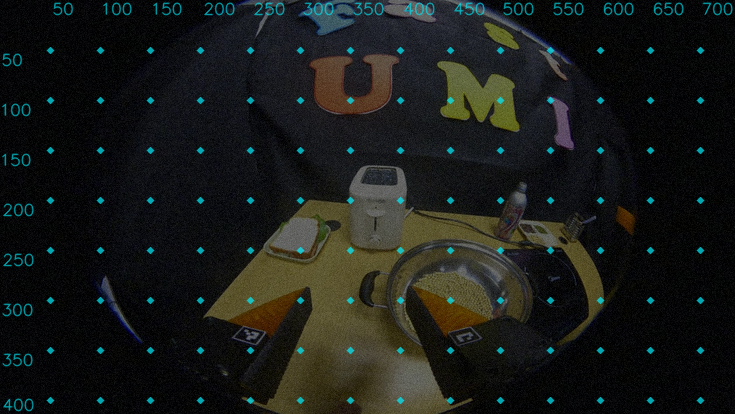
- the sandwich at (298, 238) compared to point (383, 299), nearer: Point (383, 299).
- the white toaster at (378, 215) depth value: 14.2 inches.
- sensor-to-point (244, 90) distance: 18.9 inches.
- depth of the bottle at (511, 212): 16.2 inches.
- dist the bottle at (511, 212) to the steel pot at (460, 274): 10.4 inches.
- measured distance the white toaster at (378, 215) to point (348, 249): 5.1 inches.
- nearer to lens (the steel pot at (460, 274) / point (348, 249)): The steel pot at (460, 274).
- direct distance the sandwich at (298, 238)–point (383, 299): 9.1 inches.
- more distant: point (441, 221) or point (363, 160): Point (363, 160).
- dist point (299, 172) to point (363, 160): 10.2 inches.
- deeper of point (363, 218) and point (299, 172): Point (299, 172).
